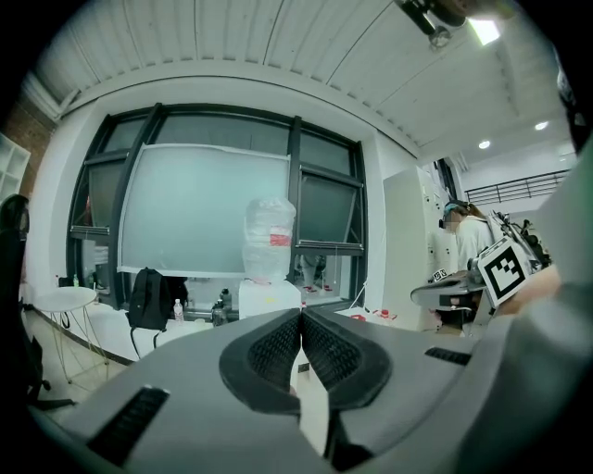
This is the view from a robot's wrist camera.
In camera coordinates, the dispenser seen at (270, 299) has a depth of 61.0 centimeters.
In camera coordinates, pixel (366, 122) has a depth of 139.6 centimeters.
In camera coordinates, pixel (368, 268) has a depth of 149.7 centimeters.
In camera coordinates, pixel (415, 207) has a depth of 101.7 centimeters.
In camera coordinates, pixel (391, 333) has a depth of 6.0 centimeters.
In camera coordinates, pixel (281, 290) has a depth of 66.4 centimeters.
